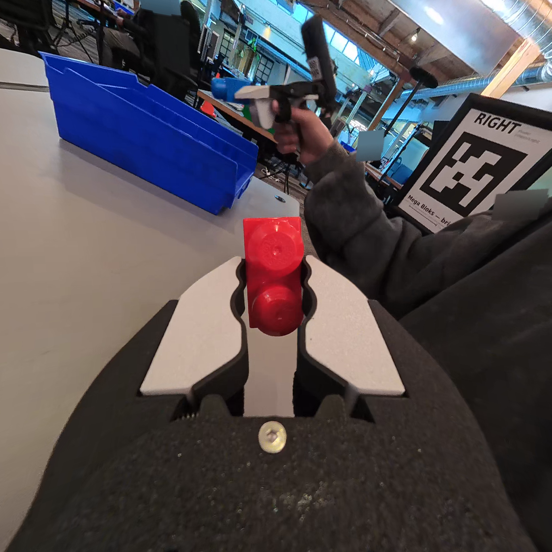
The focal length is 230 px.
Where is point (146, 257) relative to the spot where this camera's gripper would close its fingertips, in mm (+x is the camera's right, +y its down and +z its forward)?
(-150, -12, 126)

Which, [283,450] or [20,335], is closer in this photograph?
[283,450]

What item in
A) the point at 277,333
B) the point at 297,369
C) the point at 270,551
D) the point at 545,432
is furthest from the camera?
the point at 545,432

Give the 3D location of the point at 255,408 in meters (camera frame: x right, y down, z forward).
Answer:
(-0.018, 0.116, 0.203)

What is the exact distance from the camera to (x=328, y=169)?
42.0 cm

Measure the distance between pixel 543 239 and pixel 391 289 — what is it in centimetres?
19.3

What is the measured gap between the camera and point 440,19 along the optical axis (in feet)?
9.562

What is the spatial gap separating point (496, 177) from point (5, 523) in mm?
815

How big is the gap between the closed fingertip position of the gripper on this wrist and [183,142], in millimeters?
305

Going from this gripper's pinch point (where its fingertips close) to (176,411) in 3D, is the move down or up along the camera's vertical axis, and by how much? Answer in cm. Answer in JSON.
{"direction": "down", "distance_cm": 4.3}

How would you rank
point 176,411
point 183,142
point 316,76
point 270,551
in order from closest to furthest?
point 270,551
point 176,411
point 183,142
point 316,76

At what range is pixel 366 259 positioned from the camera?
43.2cm

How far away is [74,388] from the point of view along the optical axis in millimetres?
156

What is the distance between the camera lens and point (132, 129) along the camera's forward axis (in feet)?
1.116

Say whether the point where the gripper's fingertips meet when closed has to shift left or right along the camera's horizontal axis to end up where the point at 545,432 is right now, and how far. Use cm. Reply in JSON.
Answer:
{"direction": "right", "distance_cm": 25.0}

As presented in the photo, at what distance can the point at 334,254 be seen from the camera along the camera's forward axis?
46.7cm

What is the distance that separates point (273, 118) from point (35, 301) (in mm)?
414

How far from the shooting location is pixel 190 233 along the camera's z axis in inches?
13.44

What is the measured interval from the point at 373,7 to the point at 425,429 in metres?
6.984

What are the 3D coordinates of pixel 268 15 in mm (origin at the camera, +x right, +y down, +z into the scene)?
(-151, -5592, 4980)

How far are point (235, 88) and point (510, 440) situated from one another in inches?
22.24

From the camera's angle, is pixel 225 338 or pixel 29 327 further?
pixel 29 327

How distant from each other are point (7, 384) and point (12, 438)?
0.109 feet

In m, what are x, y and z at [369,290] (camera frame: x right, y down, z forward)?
(0.175, 0.027, 0.435)

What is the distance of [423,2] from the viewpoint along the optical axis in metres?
2.841

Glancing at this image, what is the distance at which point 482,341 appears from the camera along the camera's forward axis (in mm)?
280

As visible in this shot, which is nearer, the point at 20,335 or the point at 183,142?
the point at 20,335
